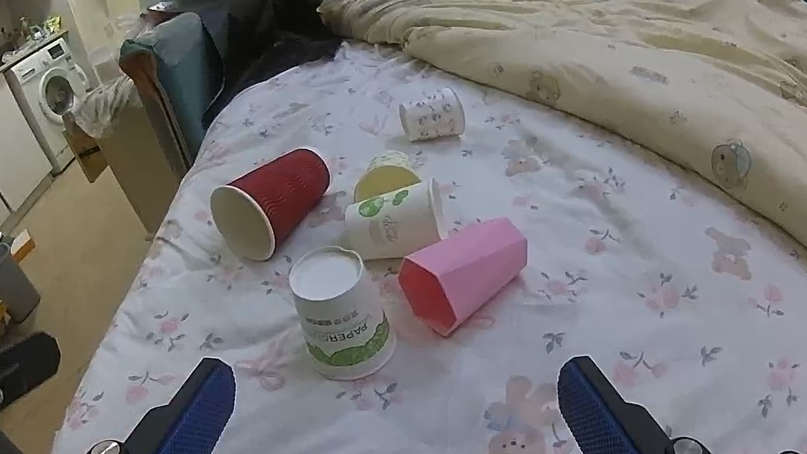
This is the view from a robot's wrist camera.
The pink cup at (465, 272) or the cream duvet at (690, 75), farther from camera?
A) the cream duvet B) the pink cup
A) the cream duvet
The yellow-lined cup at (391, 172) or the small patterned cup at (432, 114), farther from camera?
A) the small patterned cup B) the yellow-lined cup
A) the small patterned cup
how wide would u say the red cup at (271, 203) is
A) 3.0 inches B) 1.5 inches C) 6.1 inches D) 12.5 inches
A) 3.0 inches
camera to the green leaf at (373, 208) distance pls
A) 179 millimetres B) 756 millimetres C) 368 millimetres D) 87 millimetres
C) 368 millimetres
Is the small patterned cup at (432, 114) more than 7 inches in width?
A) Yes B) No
B) No
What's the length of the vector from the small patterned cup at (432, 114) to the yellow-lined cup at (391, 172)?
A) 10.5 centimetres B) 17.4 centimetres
B) 17.4 centimetres
